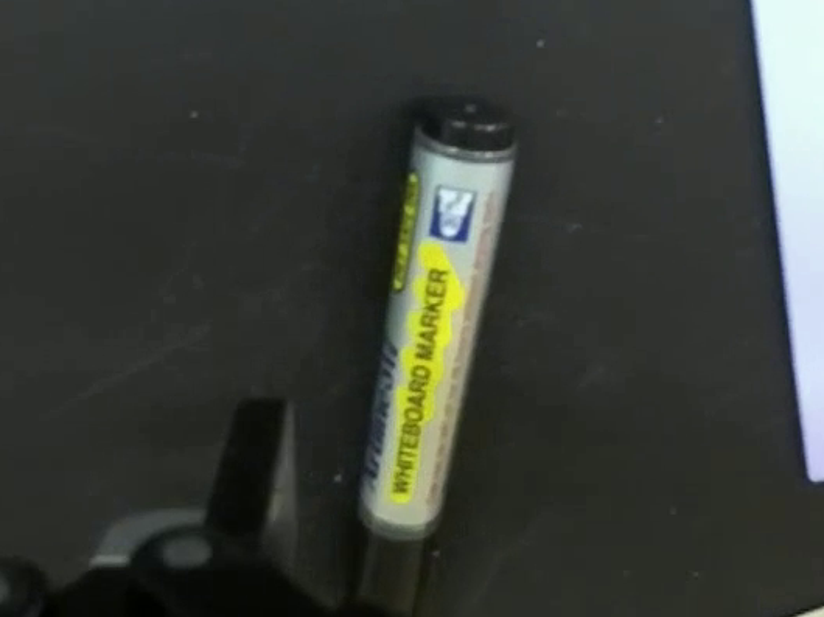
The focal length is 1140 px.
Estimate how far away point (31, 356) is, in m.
0.232
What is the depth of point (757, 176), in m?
0.230
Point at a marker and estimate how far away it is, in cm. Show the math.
Location: (467, 143)
Edge pixels: (382, 348), (470, 361)
Size in the image = sqrt((470 - 382)^2 + (361 - 348)^2) = 89 px
Physical size ≈ 1.7 cm
Distance from the camera = focal length * physical size / size in the image = 1140 * 1.7 / 89 = 21.8 cm
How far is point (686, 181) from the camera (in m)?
0.229
